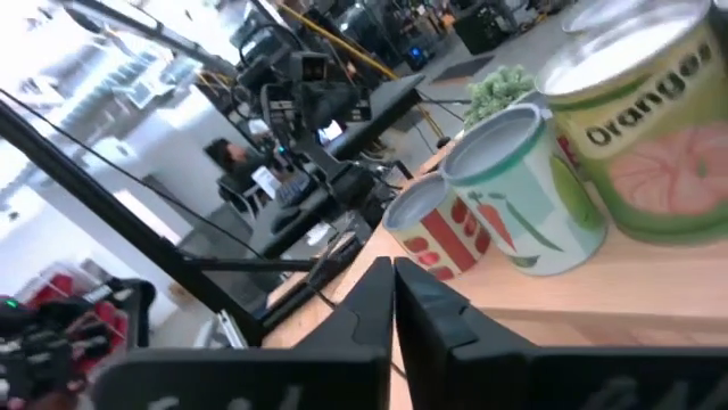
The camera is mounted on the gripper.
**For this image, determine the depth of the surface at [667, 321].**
163 mm

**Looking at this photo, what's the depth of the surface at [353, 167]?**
740 mm

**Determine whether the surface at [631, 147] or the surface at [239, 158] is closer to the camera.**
The surface at [631, 147]

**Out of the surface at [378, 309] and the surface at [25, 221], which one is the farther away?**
The surface at [25, 221]

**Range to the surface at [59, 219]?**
3931 mm

